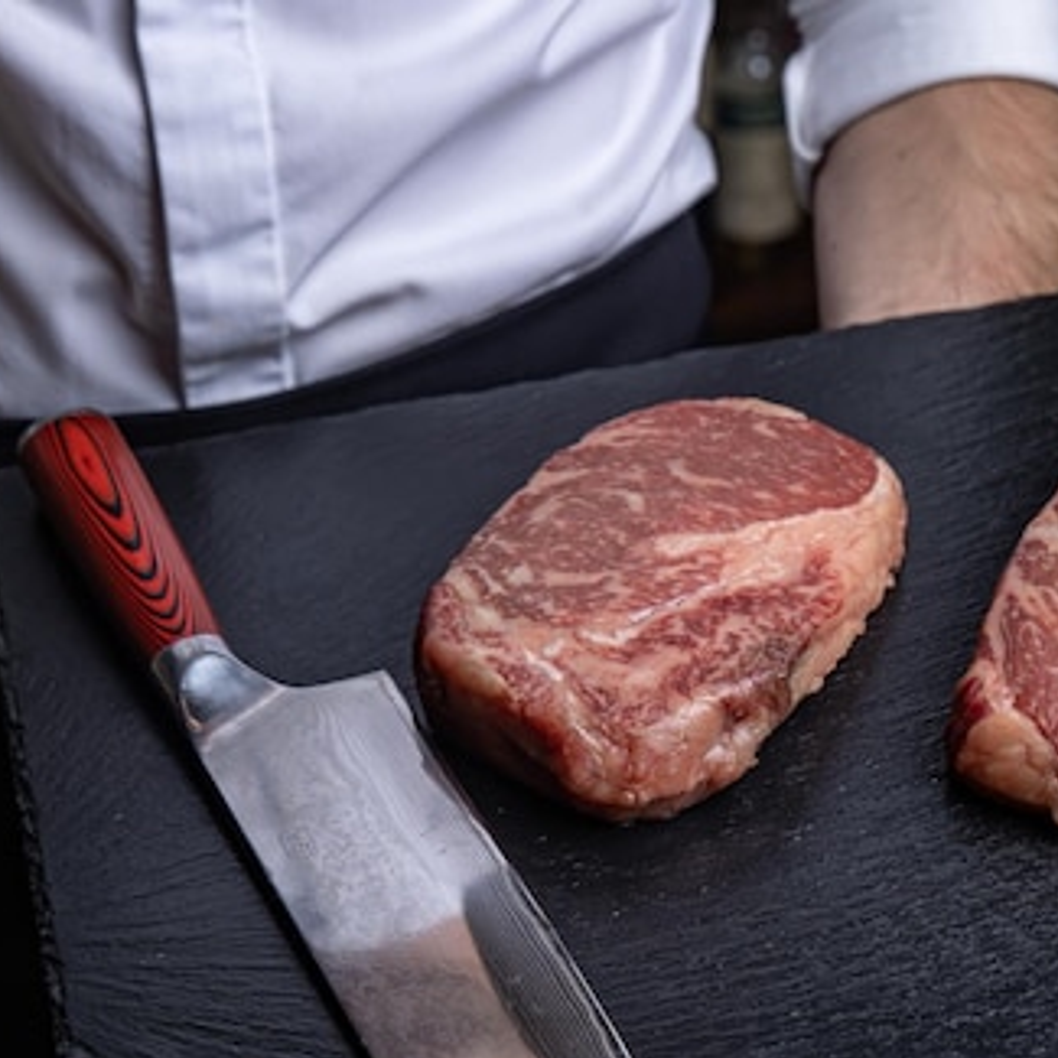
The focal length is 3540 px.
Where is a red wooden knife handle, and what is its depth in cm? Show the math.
Location: (115, 529)
Edges: (50, 421), (183, 636)
Apparent size = sqrt((183 - 50)^2 + (636 - 421)^2) = 253 px
Physical size ≈ 7.8 cm
Distance = focal length * physical size / apparent size = 3540 * 7.8 / 253 = 109.1 cm
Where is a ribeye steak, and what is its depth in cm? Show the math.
Location: (662, 600)
Edges: (454, 737), (877, 457)
Apparent size = sqrt((877 - 454)^2 + (737 - 457)^2) = 507 px
Physical size ≈ 15.5 cm
Distance = focal length * physical size / apparent size = 3540 * 15.5 / 507 = 108.2 cm
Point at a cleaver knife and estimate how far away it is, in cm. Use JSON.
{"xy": [372, 874], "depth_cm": 100.5}
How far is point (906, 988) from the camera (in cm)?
99.0
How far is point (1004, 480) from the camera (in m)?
1.150
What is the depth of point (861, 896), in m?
1.013
